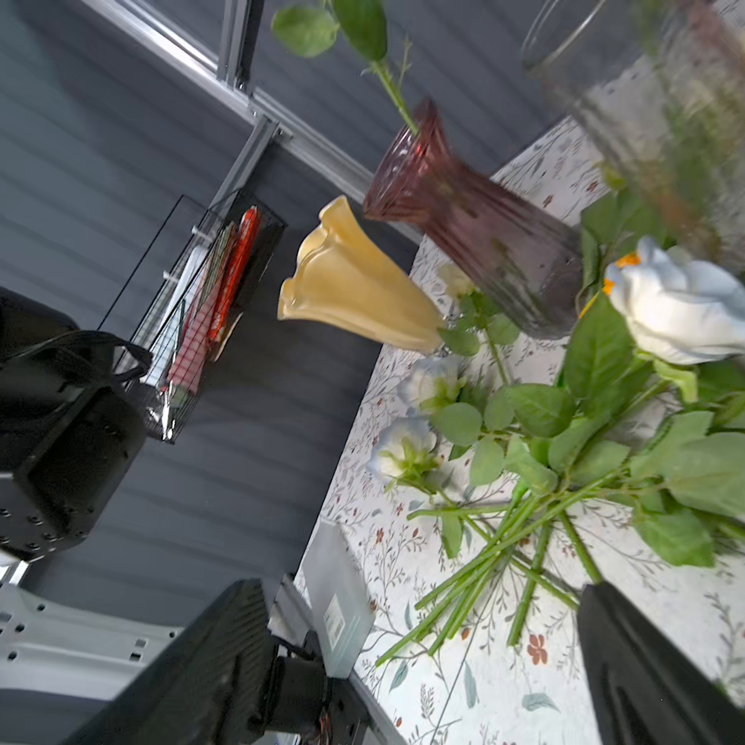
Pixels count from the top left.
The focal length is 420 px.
1. How do I get my jaws over to the purple vase located at 511,246? Need all three directions.
right 0.070 meters; up 0.013 meters; forward 0.299 meters
2. What's the distance from the claw tips to the yellow ruffled vase located at 349,288?
0.393 meters
